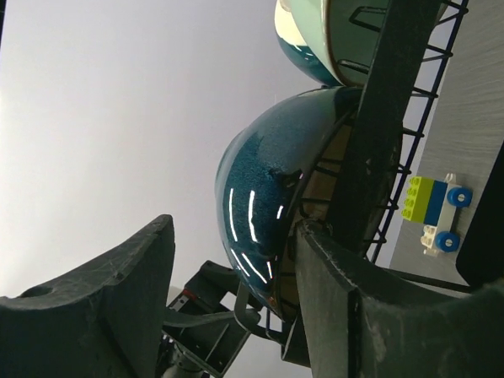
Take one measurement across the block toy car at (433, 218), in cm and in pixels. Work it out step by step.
Real span ~ 10.9 cm
Edge pixels: (424, 253), (443, 181)
Span in pixels = sqrt((443 - 424)**2 + (253 - 181)**2) = 74 px
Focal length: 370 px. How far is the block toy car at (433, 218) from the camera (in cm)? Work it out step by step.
Depth = focal length * real span / span in pixels = 370 * 10.9 / 74 = 54.5 cm
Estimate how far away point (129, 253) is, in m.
0.099
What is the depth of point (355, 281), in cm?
8.0
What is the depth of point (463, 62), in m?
0.600
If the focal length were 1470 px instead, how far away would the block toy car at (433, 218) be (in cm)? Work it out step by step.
Depth = focal length * real span / span in pixels = 1470 * 10.9 / 74 = 216.5 cm
